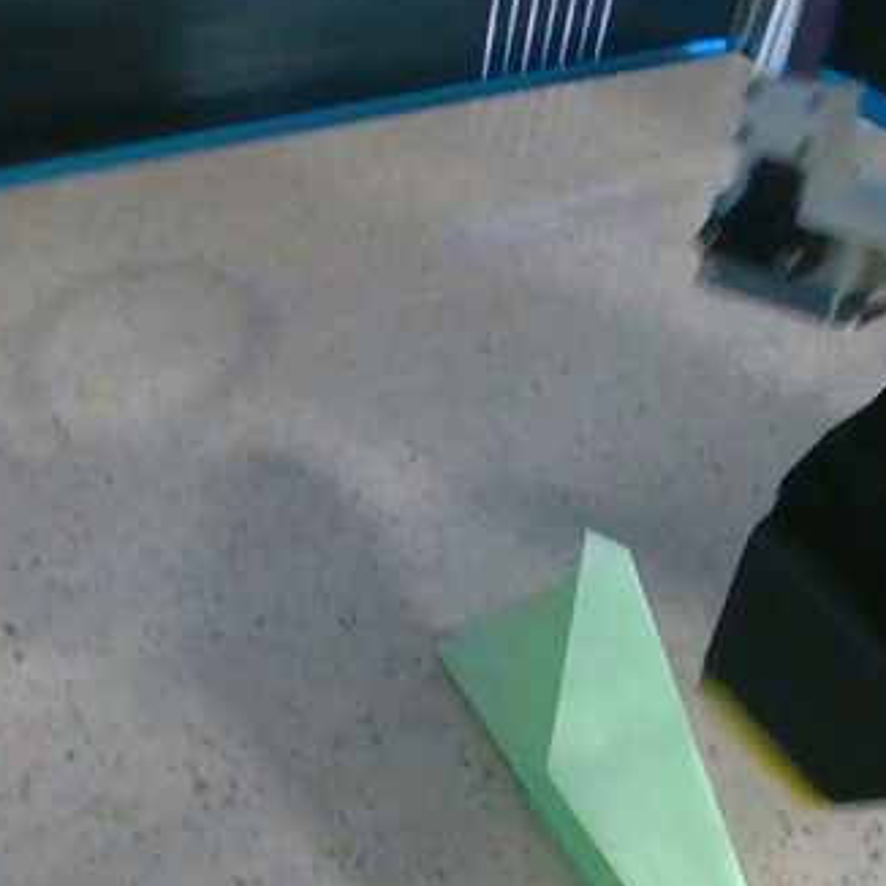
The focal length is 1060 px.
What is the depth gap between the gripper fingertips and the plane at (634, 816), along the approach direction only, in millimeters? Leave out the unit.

155

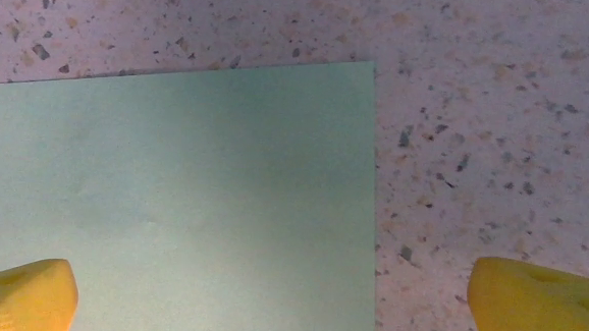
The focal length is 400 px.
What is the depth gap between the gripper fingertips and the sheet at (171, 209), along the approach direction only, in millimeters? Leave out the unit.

22

